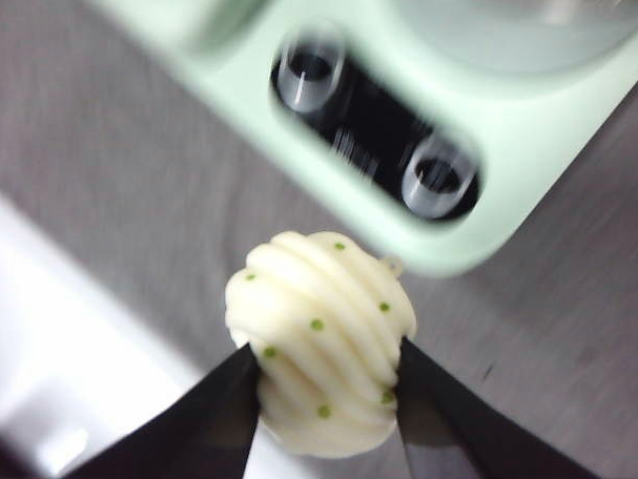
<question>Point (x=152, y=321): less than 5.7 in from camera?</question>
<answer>No</answer>
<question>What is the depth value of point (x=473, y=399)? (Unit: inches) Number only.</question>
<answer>3.5</answer>
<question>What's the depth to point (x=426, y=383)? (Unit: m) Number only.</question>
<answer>0.094</answer>
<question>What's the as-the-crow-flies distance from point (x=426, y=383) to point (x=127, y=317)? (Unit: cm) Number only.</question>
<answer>28.7</answer>
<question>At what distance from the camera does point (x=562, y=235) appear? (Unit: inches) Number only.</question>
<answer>12.0</answer>
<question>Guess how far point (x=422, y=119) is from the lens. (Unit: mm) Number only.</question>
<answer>260</answer>
